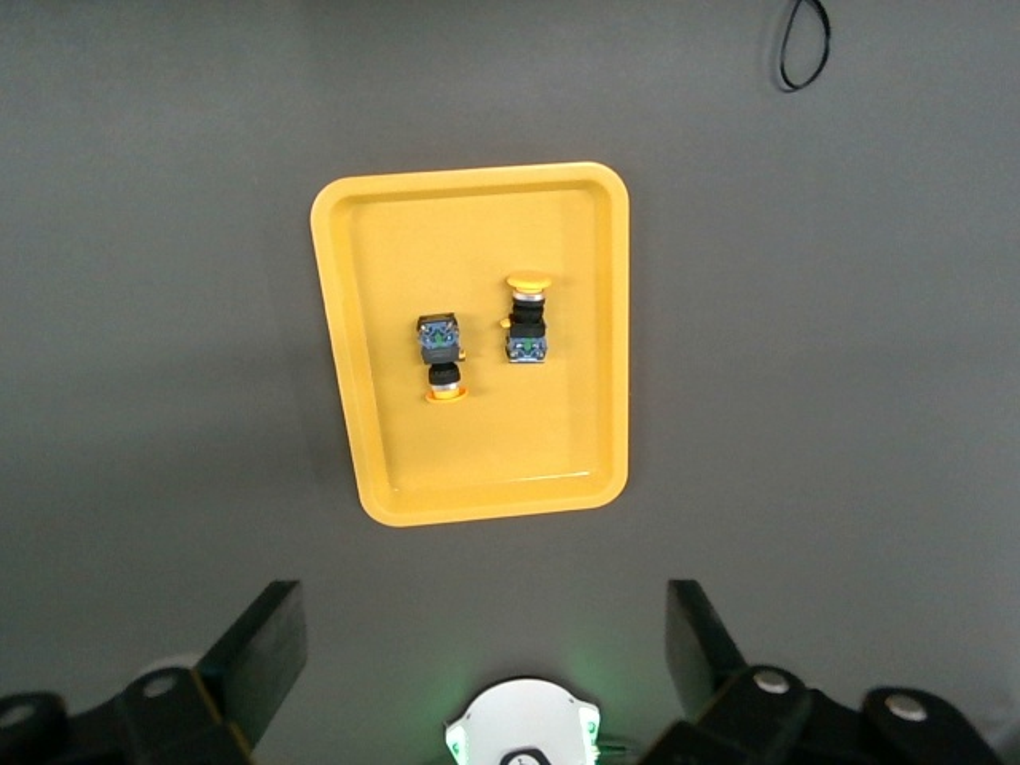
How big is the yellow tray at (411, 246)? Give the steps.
Physical size: about 33.4 cm
Edge pixels: (466, 171), (491, 517)
Size in the image = sqrt((491 - 466)^2 + (517 - 171)^2) = 347 px
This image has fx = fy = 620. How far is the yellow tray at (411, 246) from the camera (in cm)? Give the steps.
Depth = focal length * physical size / size in the image = 620 * 33.4 / 347 = 59.7 cm
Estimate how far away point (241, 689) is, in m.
0.12
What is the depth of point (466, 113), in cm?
51.0
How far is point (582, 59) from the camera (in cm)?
50.3
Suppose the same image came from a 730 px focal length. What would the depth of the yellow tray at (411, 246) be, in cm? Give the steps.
Depth = focal length * physical size / size in the image = 730 * 33.4 / 347 = 70.3 cm
